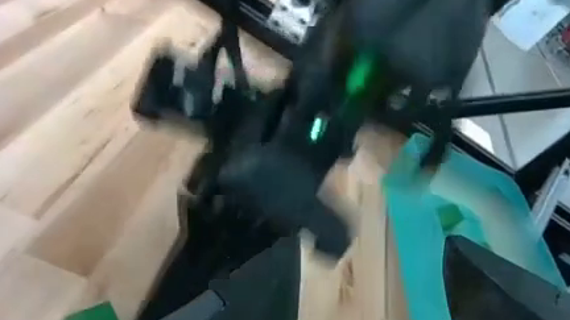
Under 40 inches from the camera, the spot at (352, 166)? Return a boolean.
true
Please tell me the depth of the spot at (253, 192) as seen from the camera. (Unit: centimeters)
About 16.5 centimeters.
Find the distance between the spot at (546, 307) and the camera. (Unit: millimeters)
About 62 millimeters from the camera.
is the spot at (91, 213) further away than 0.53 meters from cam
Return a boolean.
false
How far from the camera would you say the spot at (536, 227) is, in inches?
Close to 21.5 inches.
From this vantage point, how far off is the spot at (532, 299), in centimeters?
Looks like 6.5 centimeters.
